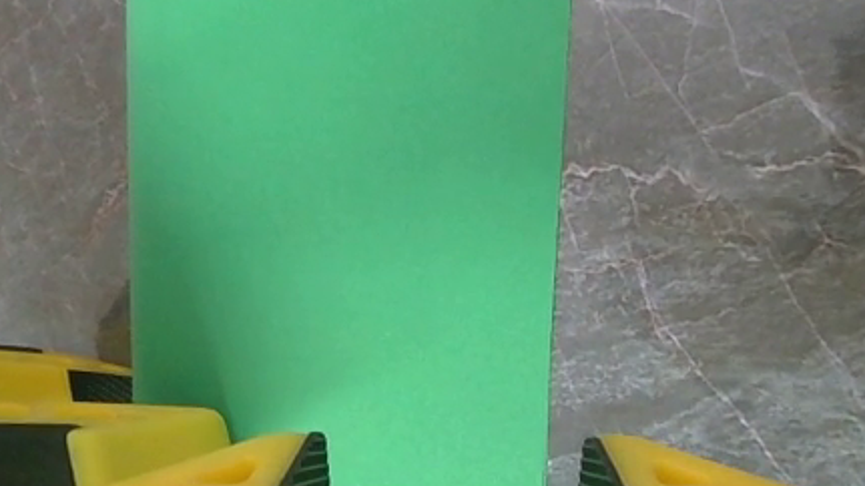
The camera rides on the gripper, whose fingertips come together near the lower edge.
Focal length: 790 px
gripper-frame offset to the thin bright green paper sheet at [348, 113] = 1.9 centimeters left; 2.0 centimeters up; 6.4 centimeters forward.
